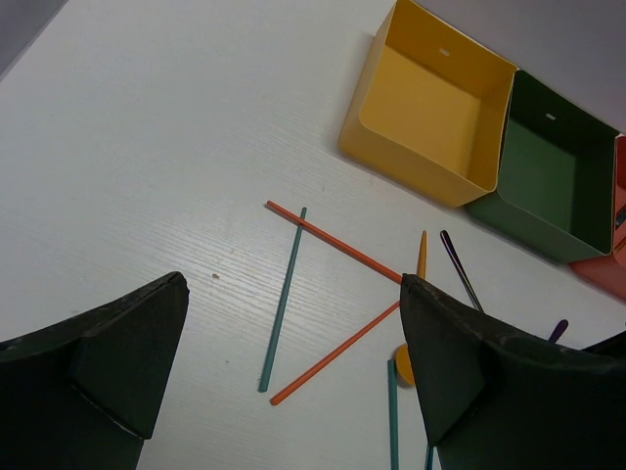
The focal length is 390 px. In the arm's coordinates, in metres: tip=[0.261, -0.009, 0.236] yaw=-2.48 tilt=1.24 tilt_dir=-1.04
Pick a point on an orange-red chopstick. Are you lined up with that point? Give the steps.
Orange-red chopstick: pixel (290, 215)
Going straight down, the gripper lands at: (213, 332)
Offset right in the picture ≈ 0.068 m
Offset up in the picture ≈ 0.120 m
Picture right, in the arm's axes = (cos(yaw), sin(yaw)) = (cos(-2.48), sin(-2.48)) = (-0.789, -0.614)
Picture up, in the arm's axes = (-sin(yaw), cos(yaw)) = (0.614, -0.789)
Move = offset right · picture right + offset up · picture up = 0.068 · (-0.789, -0.614) + 0.120 · (0.614, -0.789) = (0.020, -0.136) m
Target = tip + move = (0.261, -0.009) + (0.020, -0.136) = (0.281, -0.145) m
Length of the move = √(0.020² + (-0.136)²) = 0.137 m
Lined up (within 0.02 m)? 0.137 ≥ 0.02, so no
